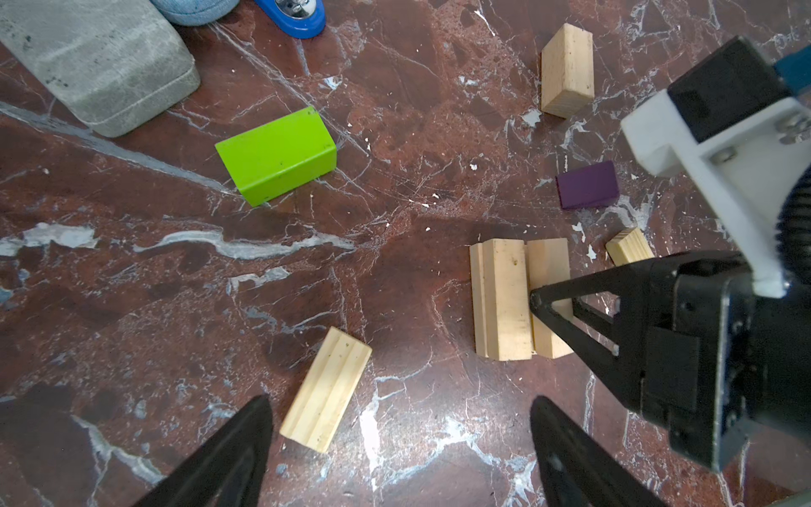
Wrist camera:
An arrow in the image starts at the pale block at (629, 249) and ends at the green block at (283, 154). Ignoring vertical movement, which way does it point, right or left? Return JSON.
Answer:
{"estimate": "left"}
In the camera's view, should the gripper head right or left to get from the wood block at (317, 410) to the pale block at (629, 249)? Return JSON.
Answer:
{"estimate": "right"}
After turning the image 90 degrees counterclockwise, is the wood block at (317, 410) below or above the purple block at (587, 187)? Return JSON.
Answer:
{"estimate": "below"}
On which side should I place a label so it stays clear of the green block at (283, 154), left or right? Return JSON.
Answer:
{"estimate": "right"}
